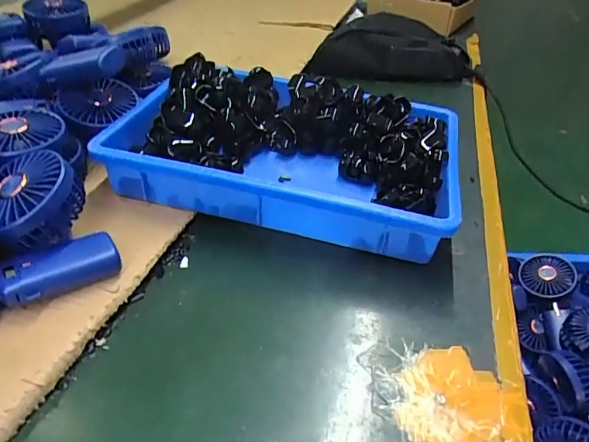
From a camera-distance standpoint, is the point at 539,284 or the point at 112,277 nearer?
the point at 112,277

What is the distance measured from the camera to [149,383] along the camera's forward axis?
1.133 ft

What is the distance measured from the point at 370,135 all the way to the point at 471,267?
0.198m

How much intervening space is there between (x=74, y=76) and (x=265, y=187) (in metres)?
0.268

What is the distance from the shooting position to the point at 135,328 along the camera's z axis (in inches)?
14.97

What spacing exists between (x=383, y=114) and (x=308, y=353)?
310mm

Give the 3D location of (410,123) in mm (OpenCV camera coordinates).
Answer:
(138, -116, 537)

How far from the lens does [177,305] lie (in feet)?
1.329

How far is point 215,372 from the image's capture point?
35.5 cm

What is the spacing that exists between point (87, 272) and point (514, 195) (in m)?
1.570

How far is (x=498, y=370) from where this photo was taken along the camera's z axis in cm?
35.1

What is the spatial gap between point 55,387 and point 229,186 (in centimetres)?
21.6

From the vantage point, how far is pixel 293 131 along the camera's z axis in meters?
0.560

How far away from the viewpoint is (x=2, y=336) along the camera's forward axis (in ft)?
1.158

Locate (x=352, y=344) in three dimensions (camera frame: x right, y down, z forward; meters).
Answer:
(0.048, 0.102, 0.371)

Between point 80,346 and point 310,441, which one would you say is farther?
point 80,346

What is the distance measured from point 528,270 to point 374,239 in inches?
19.31

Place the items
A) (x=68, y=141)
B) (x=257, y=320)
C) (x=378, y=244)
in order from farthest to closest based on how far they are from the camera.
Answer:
(x=68, y=141) → (x=378, y=244) → (x=257, y=320)

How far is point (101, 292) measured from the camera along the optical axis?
38.7cm

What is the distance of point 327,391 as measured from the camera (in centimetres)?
33.8

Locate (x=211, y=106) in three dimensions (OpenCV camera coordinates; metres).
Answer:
(-0.100, -0.139, 0.546)

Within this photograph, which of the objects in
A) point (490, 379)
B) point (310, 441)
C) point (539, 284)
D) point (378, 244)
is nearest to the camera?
point (310, 441)
